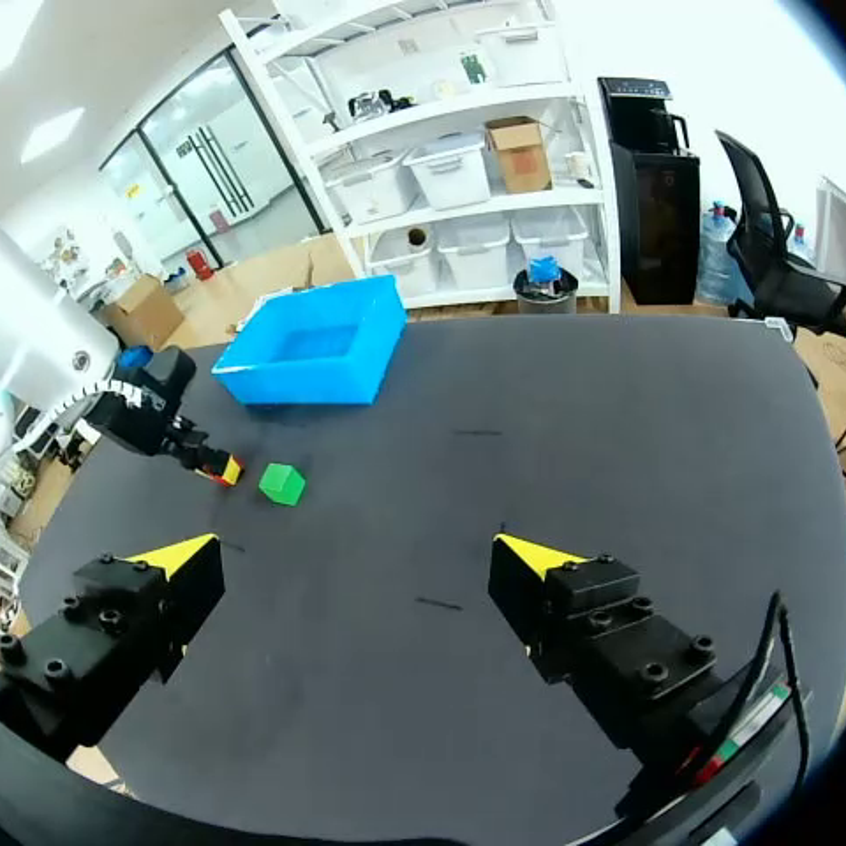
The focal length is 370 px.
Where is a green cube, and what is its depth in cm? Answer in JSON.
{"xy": [281, 483], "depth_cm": 35.0}
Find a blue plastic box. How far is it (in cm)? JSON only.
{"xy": [316, 348], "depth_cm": 53.6}
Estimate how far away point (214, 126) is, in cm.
267.4
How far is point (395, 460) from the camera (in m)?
0.353
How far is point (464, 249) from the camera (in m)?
1.381
